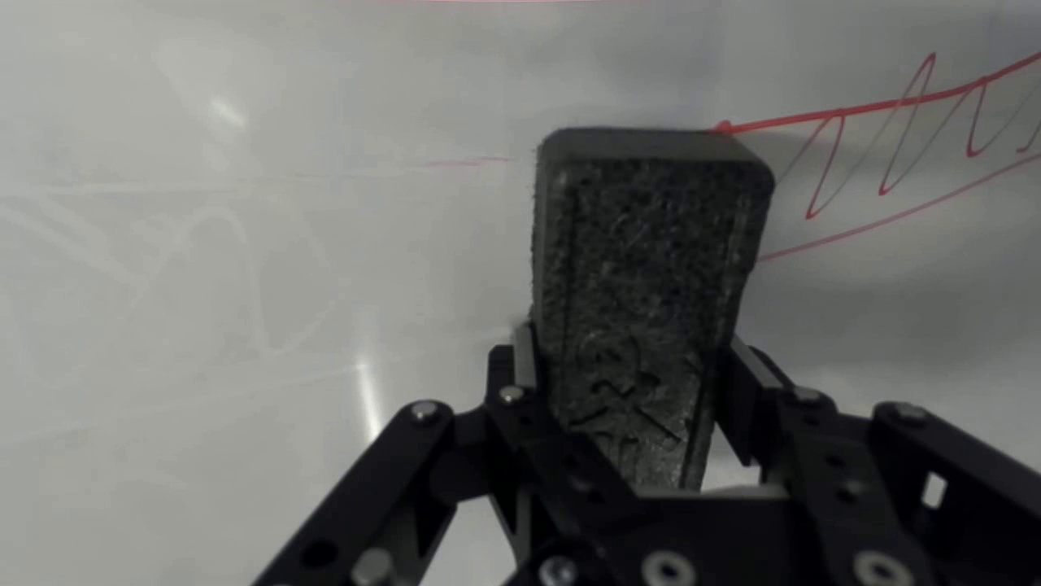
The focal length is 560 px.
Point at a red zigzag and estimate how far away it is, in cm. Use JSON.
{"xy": [833, 165], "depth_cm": 18.7}
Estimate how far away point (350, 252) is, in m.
0.14
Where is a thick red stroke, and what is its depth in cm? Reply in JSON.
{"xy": [864, 112], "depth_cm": 18.3}
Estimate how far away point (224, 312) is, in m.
0.14
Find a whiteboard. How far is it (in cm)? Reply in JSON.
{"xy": [146, 505], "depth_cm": 14.8}
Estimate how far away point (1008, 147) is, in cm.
21.3
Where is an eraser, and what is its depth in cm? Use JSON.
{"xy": [642, 268], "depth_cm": 13.6}
